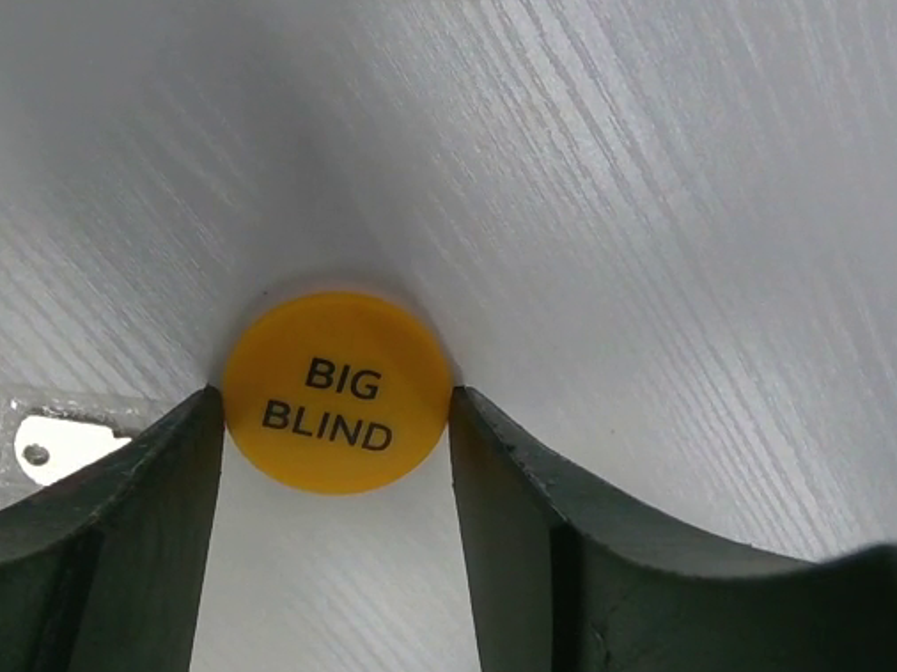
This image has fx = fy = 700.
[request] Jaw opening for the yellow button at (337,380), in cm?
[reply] Around 4.6 cm across.
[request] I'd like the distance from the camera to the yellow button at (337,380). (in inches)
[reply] It's about 5.6 in away.
